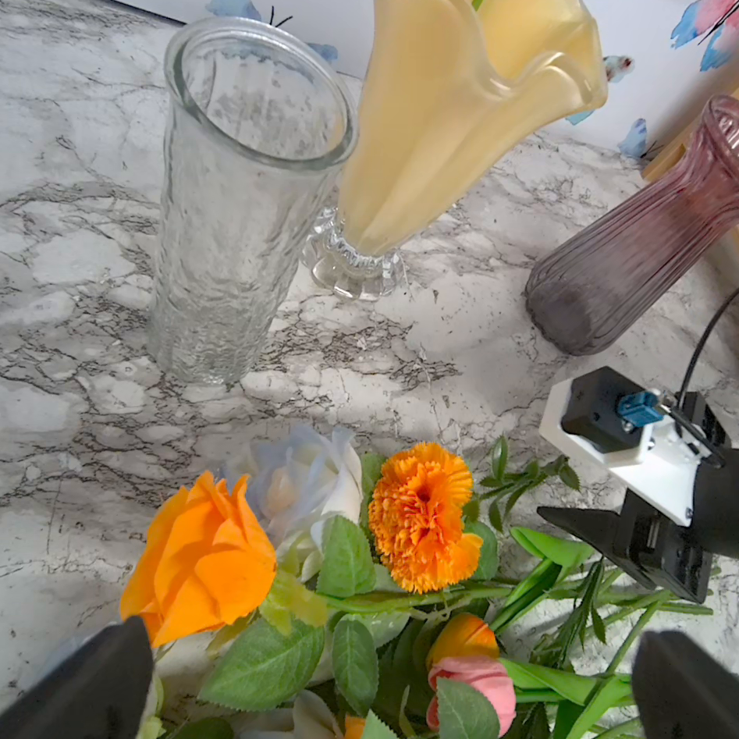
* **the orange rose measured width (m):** 0.056
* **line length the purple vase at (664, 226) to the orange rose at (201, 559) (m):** 0.372
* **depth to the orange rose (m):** 0.201
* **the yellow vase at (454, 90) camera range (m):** 0.249
